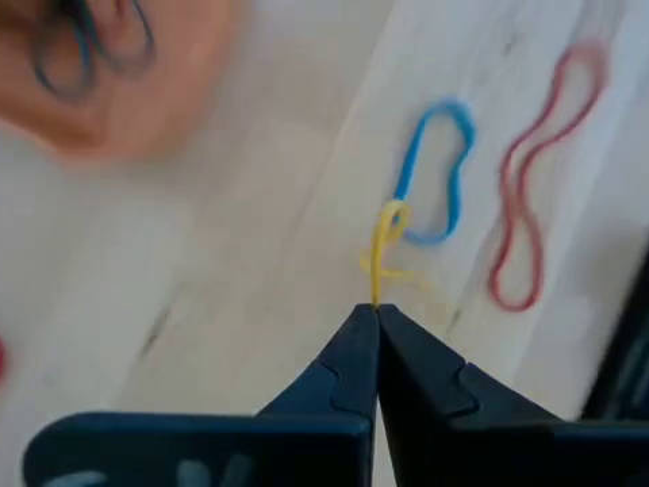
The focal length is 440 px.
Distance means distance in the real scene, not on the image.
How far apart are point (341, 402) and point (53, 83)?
0.664 feet

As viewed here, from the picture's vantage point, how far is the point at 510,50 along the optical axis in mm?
227

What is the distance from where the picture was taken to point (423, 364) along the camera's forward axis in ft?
0.238

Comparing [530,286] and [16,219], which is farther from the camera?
[530,286]

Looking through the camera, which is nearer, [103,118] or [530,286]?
[103,118]

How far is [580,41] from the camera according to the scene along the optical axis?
0.762 feet

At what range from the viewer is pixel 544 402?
0.758ft

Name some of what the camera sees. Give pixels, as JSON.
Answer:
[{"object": "yellow rubber band", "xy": [377, 249]}, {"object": "blue band", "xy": [437, 177]}]

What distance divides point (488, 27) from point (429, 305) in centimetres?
14.5

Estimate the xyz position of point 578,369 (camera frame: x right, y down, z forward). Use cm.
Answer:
(13.6, 6.8, 23.4)

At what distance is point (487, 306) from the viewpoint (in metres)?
0.226

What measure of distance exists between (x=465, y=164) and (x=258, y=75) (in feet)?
0.366

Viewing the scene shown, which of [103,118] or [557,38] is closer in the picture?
[103,118]

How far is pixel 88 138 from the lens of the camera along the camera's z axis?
20.0 centimetres

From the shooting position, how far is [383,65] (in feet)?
0.712

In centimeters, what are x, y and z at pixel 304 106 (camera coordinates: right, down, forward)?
(-0.9, -6.6, 21.2)

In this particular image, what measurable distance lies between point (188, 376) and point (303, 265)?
0.077m

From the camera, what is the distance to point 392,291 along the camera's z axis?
219 mm
